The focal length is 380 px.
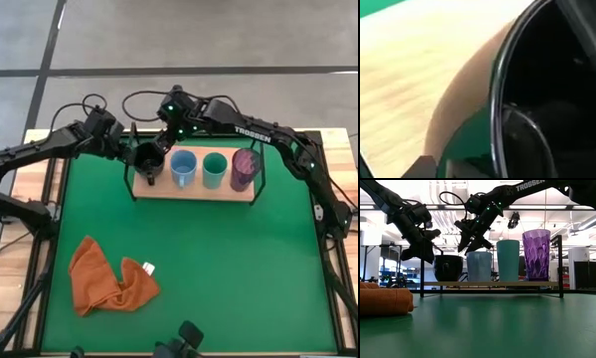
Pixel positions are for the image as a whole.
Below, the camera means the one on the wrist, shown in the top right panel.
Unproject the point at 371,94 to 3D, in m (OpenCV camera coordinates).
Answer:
(-0.052, 0.003, 0.179)

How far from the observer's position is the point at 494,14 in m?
0.231

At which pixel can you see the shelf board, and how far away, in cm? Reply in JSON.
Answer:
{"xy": [380, 84], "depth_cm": 18.3}

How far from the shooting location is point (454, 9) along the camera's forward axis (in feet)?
0.715

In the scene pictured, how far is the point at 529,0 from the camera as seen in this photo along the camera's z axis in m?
0.248

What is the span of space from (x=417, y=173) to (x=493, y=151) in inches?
0.83

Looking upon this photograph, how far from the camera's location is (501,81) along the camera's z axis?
10.6 cm

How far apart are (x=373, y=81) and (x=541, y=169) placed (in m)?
0.088

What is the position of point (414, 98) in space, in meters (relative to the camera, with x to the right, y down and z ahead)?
(-0.032, 0.005, 0.191)

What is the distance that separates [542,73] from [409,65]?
68mm

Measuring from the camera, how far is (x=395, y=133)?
18.1 cm

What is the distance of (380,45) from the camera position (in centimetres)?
18.9

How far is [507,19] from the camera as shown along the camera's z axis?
235mm

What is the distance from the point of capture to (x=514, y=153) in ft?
0.552

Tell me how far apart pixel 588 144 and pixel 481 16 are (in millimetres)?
96
